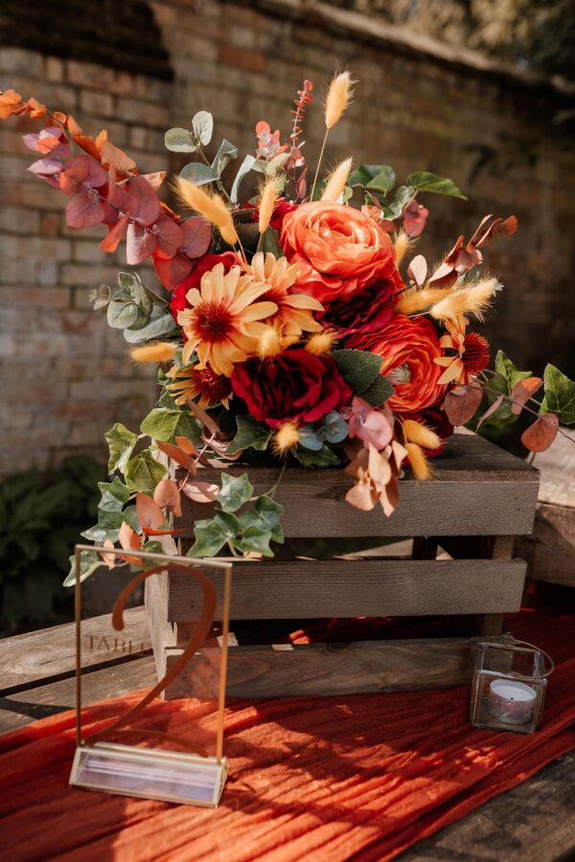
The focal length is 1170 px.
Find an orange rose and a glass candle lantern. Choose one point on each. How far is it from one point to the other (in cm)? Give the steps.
Orange rose: pixel (336, 251), depth ≈ 97.5 cm
Glass candle lantern: pixel (509, 686), depth ≈ 104.6 cm
Gap in the image plane ≈ 41.0 cm
Depth gap = 104.6 - 97.5 = 7.1 cm
Distance = √(gap in the image plane² + depth gap²) = √(41.0² + 7.1²) = 41.6 cm
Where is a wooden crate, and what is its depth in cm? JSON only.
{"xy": [370, 583], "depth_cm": 106.3}
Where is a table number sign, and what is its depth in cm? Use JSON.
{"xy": [150, 721], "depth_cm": 97.6}
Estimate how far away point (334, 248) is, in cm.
98.0
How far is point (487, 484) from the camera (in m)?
1.062
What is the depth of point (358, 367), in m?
0.977
